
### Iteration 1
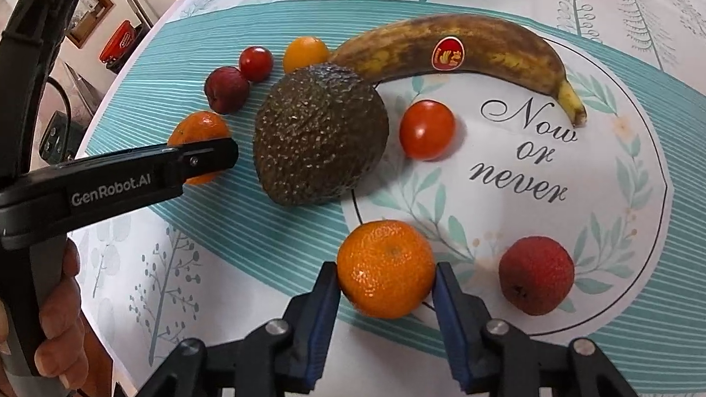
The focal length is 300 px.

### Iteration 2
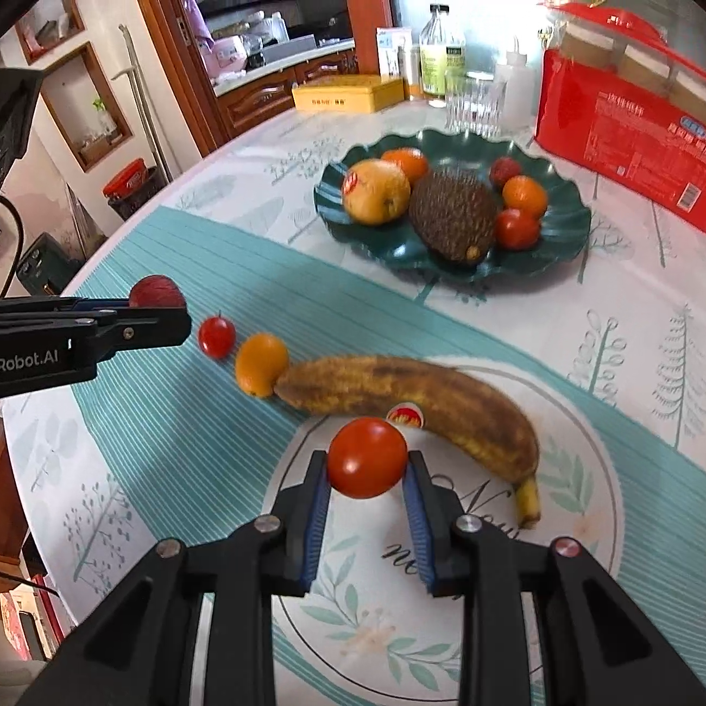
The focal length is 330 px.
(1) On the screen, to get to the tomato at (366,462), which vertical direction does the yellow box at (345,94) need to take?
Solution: Down.
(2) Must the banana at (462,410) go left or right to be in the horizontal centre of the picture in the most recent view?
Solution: Left.
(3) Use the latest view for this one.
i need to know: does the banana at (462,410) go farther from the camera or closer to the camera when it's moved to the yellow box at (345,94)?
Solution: Farther.
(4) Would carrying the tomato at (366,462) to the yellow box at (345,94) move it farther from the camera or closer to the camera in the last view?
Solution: Farther.
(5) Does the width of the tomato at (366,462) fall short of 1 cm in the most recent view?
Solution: No.
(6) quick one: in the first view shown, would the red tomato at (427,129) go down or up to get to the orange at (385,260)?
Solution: Down.
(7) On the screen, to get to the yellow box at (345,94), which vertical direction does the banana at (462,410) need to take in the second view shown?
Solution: Up.
